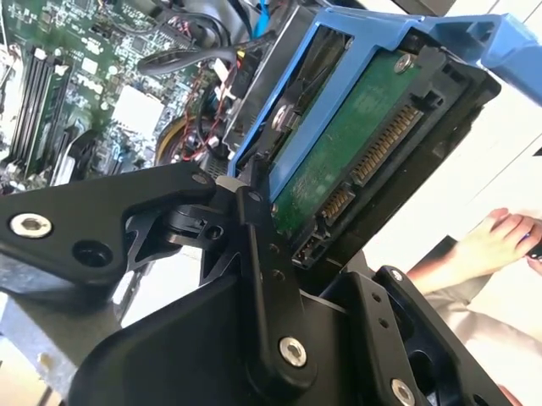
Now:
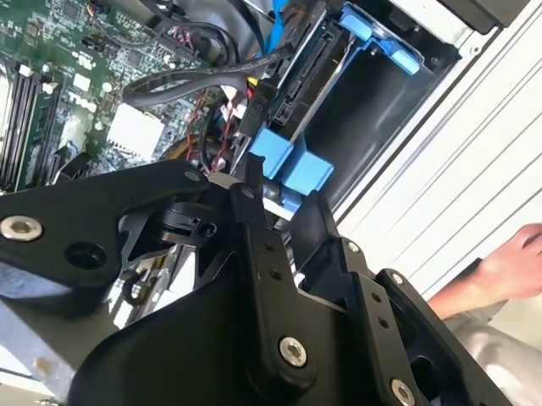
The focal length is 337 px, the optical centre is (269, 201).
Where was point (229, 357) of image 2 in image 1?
on the gripper
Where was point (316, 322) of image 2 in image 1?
on the gripper
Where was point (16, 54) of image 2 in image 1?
[31, 39]
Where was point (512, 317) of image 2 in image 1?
[487, 298]
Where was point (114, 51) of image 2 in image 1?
[120, 37]
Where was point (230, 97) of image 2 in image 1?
[223, 79]
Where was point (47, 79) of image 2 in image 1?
[59, 62]
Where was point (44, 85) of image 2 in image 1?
[56, 67]
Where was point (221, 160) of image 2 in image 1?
[215, 137]
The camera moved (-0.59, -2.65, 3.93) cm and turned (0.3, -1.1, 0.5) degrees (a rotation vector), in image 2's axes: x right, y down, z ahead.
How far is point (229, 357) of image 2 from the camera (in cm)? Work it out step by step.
In image 1: it moves with the camera, so can't triangulate
Depth ≈ 6.7 cm
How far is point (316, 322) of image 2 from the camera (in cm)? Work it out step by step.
In image 1: it moves with the camera, so can't triangulate
Depth ≈ 8.5 cm
